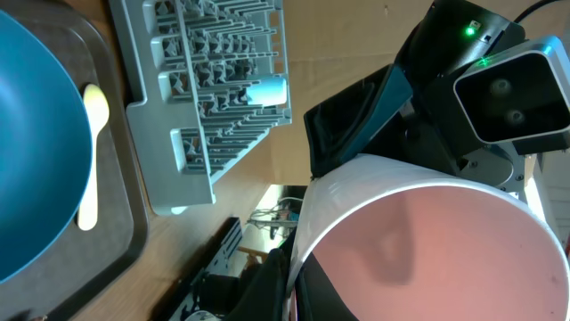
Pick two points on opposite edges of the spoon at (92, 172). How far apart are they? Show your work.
Actual size ~ 15.8 cm
Endpoints: (89, 229), (97, 87)
Apparent size = sqrt((97 - 89)**2 + (229 - 87)**2) = 142 px
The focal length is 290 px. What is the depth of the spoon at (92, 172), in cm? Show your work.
Distance = focal length * actual size / apparent size = 290 * 15.8 / 142 = 32.3 cm
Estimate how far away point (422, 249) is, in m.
0.123
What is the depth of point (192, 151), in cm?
38.3
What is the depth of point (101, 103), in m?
0.322
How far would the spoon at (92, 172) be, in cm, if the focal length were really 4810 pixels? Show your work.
Distance = focal length * actual size / apparent size = 4810 * 15.8 / 142 = 535.2 cm
